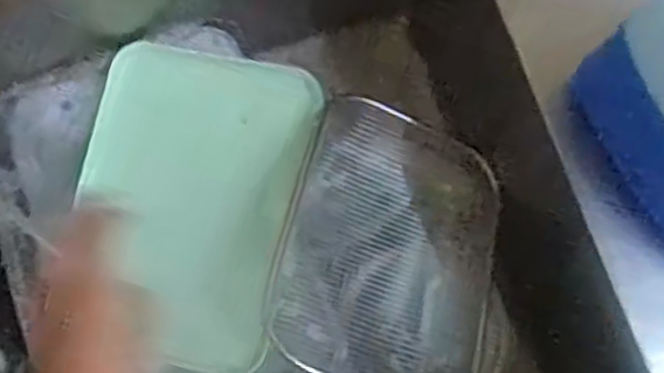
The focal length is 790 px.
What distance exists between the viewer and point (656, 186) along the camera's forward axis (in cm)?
58.0

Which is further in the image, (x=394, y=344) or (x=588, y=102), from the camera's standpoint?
(x=394, y=344)

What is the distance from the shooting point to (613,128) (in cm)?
59.5

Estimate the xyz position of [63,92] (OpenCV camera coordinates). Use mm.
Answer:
(-281, -98, 816)

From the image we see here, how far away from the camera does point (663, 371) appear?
24.41 inches

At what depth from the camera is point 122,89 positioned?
0.800 meters

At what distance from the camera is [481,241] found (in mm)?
819

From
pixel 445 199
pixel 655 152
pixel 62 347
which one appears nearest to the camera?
pixel 62 347

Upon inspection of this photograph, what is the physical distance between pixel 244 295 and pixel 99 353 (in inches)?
9.97

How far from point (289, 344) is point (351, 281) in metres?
0.101

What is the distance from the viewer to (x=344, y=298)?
76.9 centimetres

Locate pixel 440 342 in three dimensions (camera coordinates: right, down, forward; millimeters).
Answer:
(106, 153, 778)

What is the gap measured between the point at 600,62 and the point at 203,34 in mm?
419

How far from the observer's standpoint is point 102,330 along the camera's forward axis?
1.758 ft

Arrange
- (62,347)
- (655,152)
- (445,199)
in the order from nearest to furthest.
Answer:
(62,347)
(655,152)
(445,199)

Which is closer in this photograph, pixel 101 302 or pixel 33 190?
pixel 101 302

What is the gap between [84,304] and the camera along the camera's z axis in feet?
1.749

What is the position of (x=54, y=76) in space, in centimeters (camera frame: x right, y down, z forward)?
(-28.7, -11.4, 80.6)

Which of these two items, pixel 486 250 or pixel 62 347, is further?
pixel 486 250

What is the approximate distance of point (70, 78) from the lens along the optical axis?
0.814 m

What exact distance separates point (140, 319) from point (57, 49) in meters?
0.358

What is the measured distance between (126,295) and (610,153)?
1.223ft
